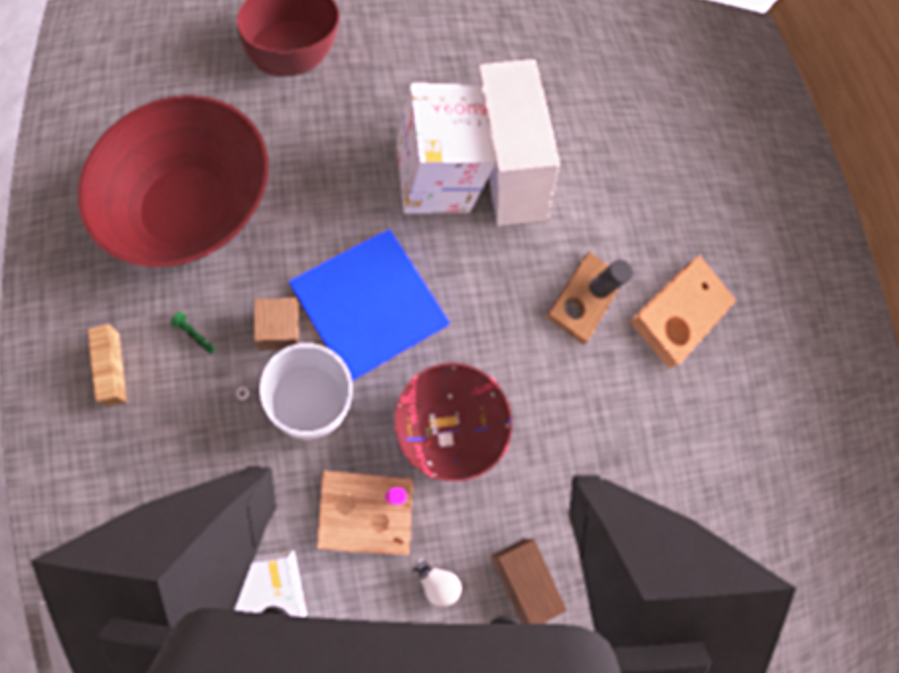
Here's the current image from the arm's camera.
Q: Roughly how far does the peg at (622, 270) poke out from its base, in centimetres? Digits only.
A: 4.9
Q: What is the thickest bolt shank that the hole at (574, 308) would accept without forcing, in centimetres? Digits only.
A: 2.3
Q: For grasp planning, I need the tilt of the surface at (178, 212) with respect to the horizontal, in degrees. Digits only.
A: 0
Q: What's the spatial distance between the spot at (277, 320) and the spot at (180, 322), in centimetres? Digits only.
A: 9.1
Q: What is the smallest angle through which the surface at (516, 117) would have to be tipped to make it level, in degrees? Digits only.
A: 15
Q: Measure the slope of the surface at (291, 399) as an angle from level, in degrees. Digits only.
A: 0
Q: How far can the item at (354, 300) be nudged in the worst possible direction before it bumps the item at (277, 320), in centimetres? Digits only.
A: 0.6
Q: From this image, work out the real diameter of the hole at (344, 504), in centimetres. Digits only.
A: 1.7
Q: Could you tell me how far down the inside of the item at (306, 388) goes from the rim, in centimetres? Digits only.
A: 5.7
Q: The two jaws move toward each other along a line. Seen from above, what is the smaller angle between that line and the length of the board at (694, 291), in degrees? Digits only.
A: 44
